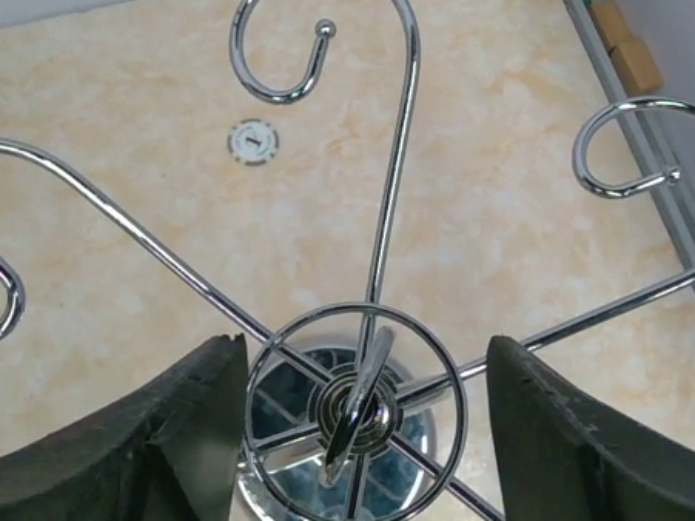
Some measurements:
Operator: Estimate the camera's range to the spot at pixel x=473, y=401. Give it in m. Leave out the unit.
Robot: 0.488
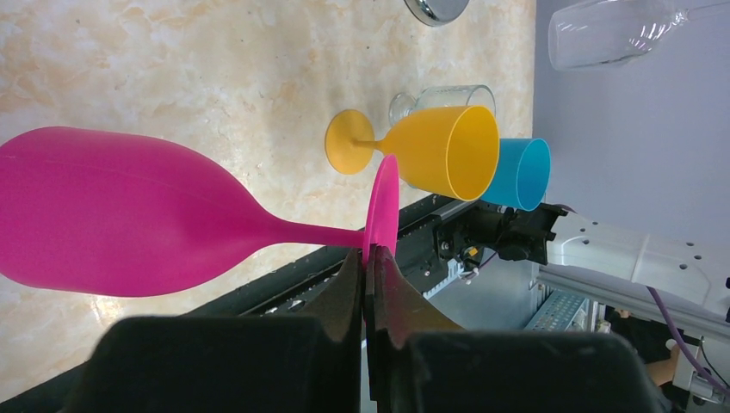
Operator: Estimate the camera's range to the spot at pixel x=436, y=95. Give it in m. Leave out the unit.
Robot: 0.420
